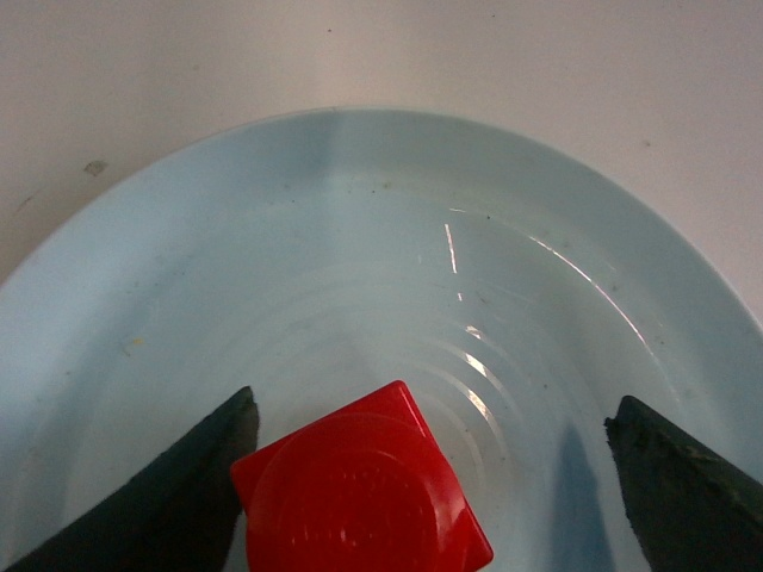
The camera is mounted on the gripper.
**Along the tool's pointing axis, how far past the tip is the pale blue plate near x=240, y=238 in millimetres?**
40 mm

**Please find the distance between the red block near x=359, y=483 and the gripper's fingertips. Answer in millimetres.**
40 mm

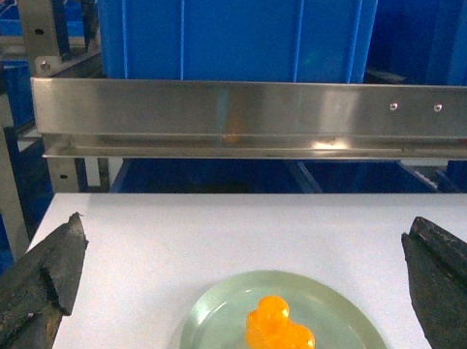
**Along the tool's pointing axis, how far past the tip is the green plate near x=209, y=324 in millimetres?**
157 mm

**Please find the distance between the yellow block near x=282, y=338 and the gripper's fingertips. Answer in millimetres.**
251 mm

